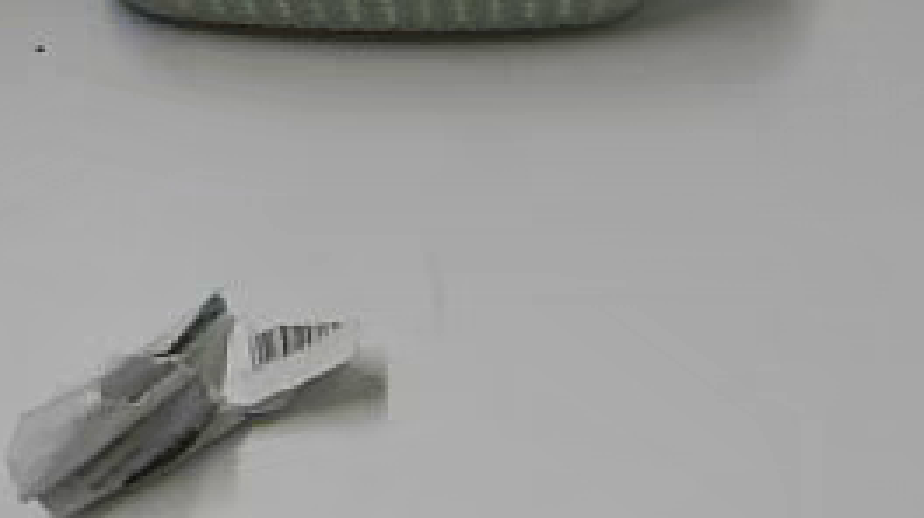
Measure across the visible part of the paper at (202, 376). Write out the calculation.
Actual size: about 8.5 cm
Endpoints: (12, 479), (305, 322)
Size in pixels = sqrt((305 - 12)^2 + (479 - 322)^2) = 332 px
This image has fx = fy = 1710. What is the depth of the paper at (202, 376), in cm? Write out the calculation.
Depth = focal length * actual size / size in pixels = 1710 * 8.5 / 332 = 43.8 cm
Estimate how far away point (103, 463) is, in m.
0.400
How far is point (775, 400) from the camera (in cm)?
42.4
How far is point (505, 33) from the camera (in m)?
0.515
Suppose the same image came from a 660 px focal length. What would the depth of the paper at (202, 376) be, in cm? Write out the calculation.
Depth = focal length * actual size / size in pixels = 660 * 8.5 / 332 = 16.9 cm
